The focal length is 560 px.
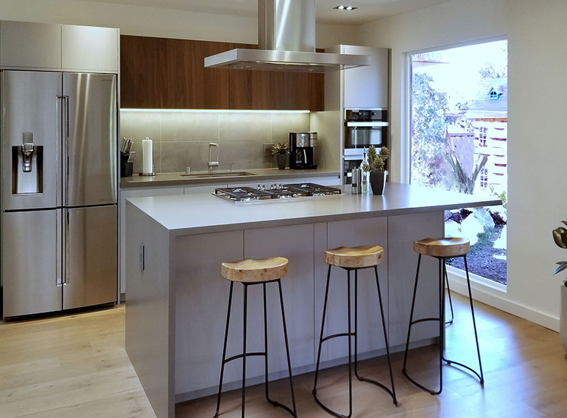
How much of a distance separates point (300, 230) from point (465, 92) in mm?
2632

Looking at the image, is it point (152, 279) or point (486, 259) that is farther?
point (486, 259)

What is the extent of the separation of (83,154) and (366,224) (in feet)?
7.87

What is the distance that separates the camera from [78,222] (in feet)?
14.8

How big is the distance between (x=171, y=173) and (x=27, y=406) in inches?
116

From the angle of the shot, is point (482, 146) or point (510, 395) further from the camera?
point (482, 146)

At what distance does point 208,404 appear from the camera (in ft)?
10.1

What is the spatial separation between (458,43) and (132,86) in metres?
2.99

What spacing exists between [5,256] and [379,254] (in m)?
2.98

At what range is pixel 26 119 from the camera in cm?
426

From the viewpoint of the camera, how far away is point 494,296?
471 cm

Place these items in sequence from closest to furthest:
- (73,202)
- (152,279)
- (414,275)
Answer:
(152,279), (414,275), (73,202)

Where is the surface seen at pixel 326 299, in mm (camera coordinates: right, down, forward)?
(243, 517, 3168)

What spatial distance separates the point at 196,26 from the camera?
217 inches

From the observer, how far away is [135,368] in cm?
346

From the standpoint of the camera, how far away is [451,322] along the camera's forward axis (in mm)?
4262

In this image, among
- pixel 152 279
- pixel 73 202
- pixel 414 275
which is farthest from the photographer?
pixel 73 202

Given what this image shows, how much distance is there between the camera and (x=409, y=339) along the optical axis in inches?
149

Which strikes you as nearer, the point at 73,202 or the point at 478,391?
the point at 478,391

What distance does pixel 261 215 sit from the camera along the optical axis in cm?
306

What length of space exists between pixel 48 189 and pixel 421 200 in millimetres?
2861

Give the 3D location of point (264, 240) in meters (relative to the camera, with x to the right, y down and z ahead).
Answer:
(-0.11, 0.18, 3.20)

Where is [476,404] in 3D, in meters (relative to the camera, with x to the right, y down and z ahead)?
(1.05, 1.06, 3.02)
